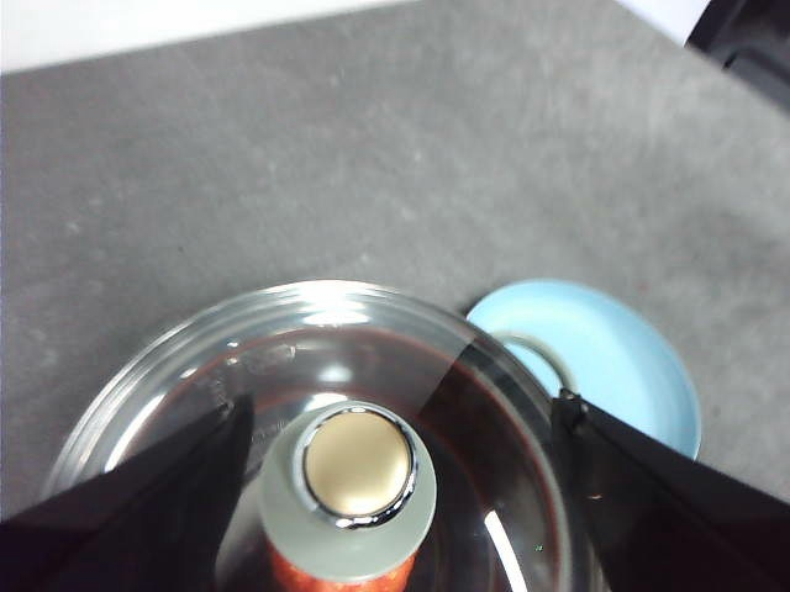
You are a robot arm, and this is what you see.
Input: Let me know whether the lid knob exceeds 5.7 cm in width. Return a boolean.
Output: False
